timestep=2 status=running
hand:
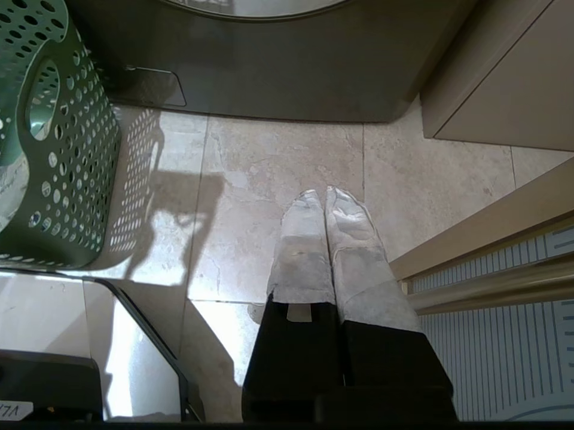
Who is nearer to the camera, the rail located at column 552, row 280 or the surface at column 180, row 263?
rail located at column 552, row 280
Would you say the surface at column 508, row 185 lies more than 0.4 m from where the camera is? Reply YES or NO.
YES
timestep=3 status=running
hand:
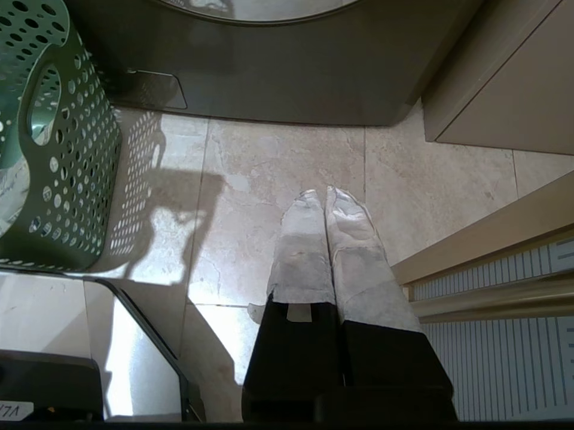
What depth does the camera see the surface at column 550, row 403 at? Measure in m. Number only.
0.313
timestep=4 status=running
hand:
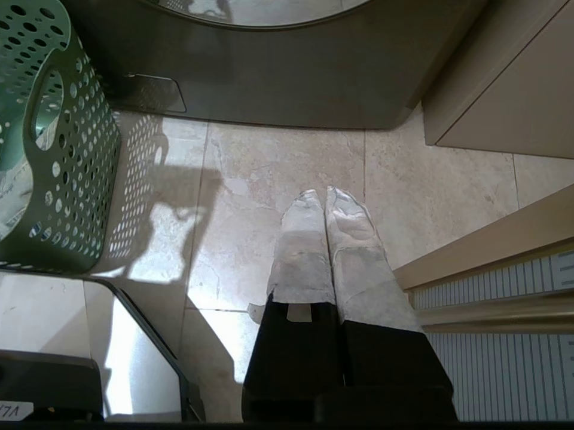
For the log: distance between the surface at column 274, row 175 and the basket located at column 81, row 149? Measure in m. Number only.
0.354
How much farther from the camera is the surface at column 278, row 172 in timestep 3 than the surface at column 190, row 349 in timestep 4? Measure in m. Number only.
0.103
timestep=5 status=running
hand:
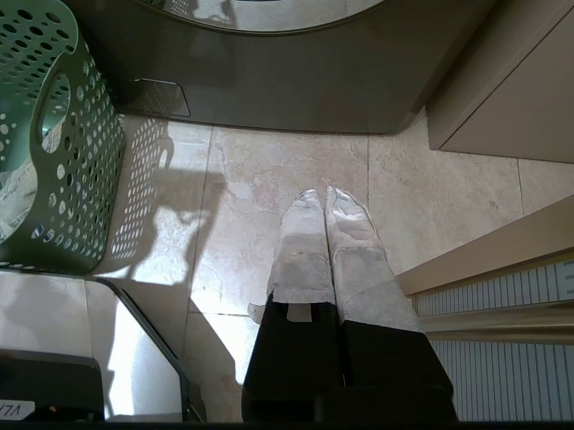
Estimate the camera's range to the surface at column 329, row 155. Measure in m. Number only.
0.810
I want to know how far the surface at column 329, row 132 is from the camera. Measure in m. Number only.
0.812
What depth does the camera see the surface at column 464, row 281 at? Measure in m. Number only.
0.464
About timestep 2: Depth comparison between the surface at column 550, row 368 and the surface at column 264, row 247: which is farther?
surface at column 264, row 247
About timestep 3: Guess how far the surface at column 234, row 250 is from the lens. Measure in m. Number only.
0.743
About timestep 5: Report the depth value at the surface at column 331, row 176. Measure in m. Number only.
0.798
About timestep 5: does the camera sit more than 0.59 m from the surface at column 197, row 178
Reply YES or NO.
YES
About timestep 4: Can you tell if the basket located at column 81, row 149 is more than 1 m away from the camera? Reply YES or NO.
NO
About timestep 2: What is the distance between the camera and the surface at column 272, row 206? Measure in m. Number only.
0.772
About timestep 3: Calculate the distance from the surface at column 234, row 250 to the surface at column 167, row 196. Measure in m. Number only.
0.172
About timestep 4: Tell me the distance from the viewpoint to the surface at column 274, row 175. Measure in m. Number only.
0.789
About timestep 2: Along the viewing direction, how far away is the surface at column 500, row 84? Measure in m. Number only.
0.641
